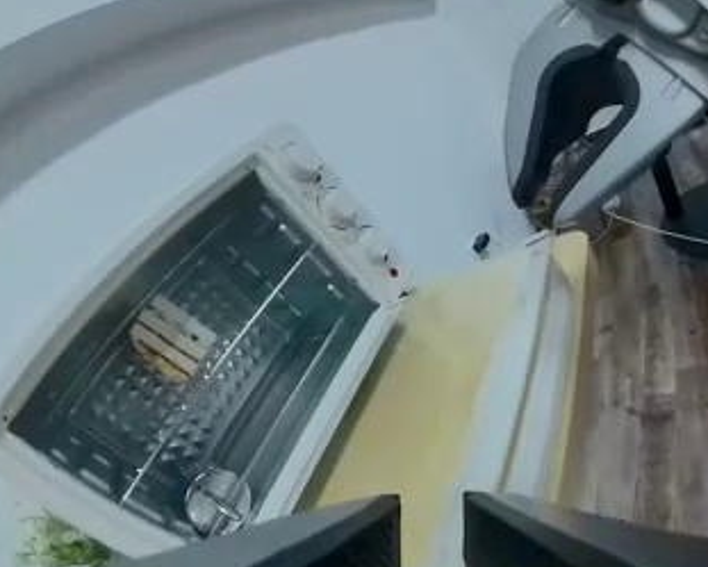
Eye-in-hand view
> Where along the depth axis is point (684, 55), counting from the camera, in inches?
about 3.9 in
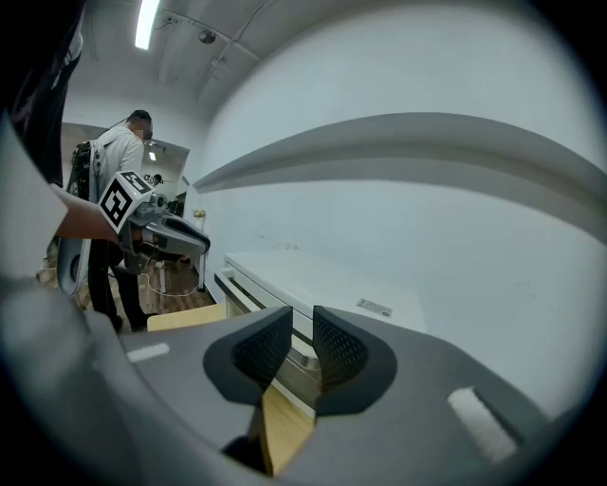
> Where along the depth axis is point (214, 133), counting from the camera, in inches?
about 59.9 in
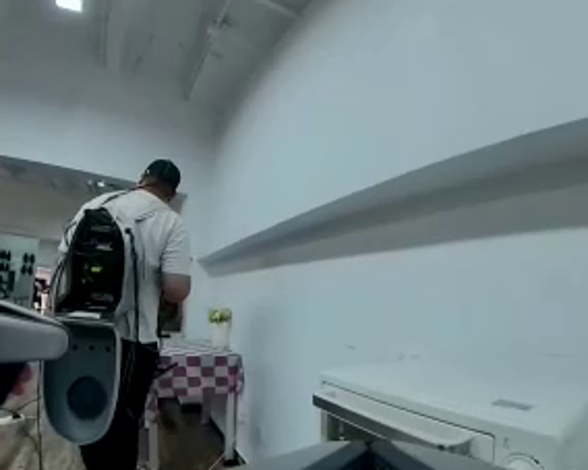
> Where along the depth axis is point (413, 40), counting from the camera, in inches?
about 34.4 in
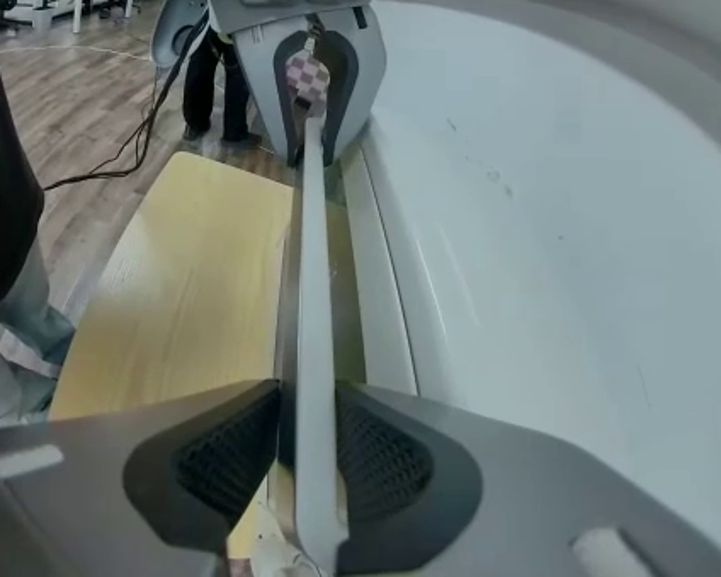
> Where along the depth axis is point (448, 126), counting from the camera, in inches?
about 26.2 in
